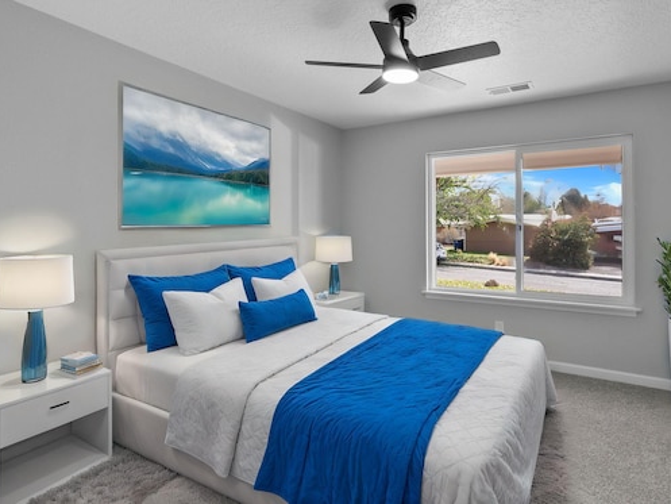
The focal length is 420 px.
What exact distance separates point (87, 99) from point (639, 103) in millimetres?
4172

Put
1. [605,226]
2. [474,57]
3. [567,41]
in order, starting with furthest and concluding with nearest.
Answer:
[605,226], [567,41], [474,57]

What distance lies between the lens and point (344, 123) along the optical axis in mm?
4777

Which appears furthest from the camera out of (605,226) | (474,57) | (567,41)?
(605,226)

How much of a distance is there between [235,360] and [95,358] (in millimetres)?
790

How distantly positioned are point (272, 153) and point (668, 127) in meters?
3.40

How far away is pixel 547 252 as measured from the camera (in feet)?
13.2

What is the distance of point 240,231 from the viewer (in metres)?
3.72

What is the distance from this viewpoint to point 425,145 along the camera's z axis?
4521 millimetres

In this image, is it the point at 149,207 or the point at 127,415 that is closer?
the point at 127,415

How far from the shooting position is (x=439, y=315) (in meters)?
4.49

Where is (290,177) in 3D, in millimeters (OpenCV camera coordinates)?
(-452, -759, 4298)

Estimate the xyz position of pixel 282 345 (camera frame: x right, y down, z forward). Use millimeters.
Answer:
(-325, 580, 2614)

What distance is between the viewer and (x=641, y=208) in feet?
11.2

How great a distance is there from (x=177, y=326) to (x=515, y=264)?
3195mm

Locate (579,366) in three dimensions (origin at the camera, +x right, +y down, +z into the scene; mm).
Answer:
(2226, 1045, 3725)

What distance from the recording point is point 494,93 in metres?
3.67

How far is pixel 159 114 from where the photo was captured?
3056mm

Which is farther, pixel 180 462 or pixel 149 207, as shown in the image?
pixel 149 207

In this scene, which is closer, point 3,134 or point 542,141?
point 3,134

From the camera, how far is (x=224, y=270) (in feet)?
10.6

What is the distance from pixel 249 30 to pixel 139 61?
90 centimetres

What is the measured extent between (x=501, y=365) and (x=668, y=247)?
1939 mm
